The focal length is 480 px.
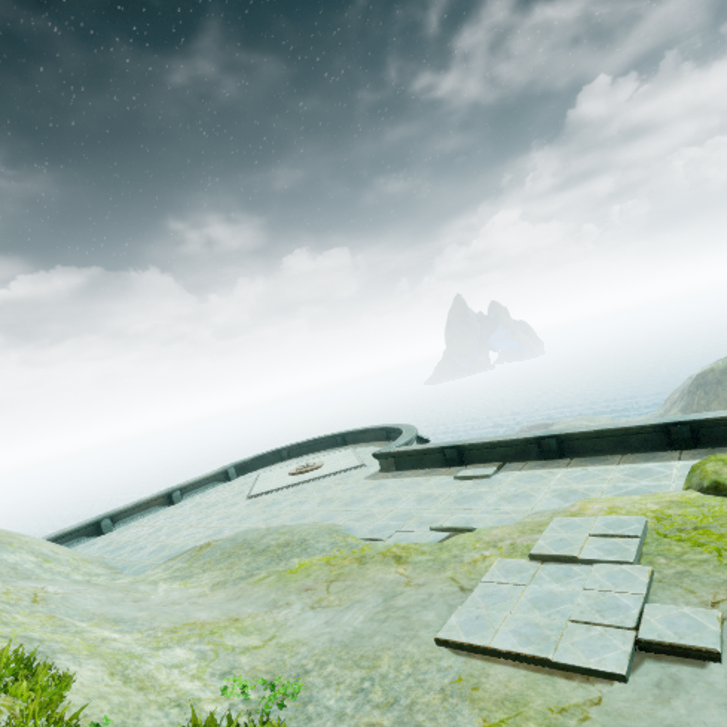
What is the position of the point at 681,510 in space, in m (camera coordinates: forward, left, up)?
(8.64, -5.83, -2.77)

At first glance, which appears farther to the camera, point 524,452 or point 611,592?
point 524,452

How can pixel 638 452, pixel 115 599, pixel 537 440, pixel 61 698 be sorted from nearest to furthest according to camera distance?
pixel 61 698 < pixel 115 599 < pixel 638 452 < pixel 537 440

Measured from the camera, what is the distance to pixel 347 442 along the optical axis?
29.9 meters

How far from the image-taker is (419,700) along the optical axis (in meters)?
5.41

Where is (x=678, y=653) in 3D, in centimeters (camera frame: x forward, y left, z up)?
(520, -354, -330)

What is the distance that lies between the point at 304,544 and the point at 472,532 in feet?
14.6

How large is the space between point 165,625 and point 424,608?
179 inches

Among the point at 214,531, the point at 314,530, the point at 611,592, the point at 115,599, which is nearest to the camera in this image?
the point at 611,592

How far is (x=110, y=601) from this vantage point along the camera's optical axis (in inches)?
361

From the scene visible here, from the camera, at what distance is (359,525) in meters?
13.7

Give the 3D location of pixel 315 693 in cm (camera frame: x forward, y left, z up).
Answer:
(593, 62, -435)

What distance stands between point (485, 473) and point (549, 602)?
926 centimetres

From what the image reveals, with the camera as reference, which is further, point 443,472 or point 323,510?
point 443,472

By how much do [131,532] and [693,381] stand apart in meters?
49.7

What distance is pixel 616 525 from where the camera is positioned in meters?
8.19

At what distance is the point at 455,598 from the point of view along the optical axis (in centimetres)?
753

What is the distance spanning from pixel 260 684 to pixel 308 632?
1.36 metres

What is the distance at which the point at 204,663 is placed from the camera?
6.75m

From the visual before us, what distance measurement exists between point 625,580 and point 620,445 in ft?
29.7

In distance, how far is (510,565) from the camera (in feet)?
26.0

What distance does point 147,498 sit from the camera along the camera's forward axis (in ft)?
77.9

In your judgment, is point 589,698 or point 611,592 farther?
point 611,592
